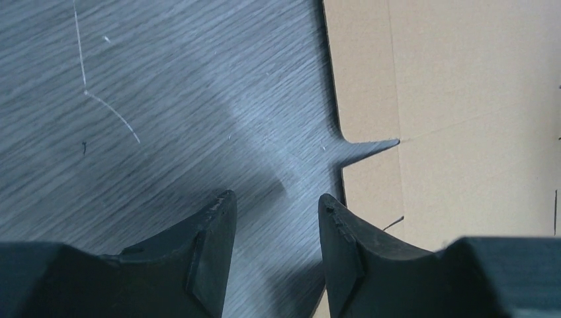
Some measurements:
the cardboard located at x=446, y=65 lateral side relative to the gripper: right
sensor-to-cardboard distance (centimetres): 21.7
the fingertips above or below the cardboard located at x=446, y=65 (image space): below
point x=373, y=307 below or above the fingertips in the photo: below
